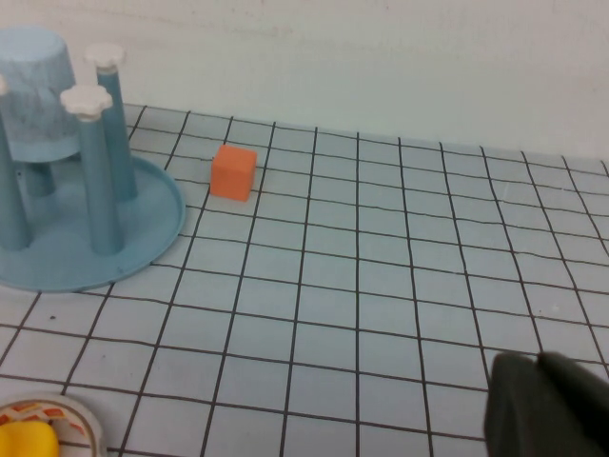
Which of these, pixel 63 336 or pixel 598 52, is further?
pixel 598 52

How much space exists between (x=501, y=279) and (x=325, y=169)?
0.632 ft

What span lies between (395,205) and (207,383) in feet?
0.834

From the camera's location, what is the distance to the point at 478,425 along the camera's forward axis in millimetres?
372

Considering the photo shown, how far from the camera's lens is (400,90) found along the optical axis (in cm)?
58.9

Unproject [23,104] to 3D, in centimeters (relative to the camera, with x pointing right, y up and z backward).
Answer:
(-18.4, 8.8, -39.1)

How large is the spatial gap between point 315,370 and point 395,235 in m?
0.164

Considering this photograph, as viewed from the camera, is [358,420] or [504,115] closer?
[358,420]

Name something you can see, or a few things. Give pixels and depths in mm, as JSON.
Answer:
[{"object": "cup", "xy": [37, 93], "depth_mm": 388}, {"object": "stand", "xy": [90, 249], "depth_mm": 440}]

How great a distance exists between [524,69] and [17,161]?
0.467 meters

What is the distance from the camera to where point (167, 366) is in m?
0.375

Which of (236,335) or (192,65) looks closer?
(236,335)

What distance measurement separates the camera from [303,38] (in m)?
0.556

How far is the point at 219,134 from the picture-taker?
0.584 metres

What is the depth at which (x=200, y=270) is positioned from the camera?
0.441 meters

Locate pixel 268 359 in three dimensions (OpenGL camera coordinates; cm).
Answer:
(-1.9, -8.4, -38.9)

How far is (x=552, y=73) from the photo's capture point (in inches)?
22.59

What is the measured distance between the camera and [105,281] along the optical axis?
0.419m
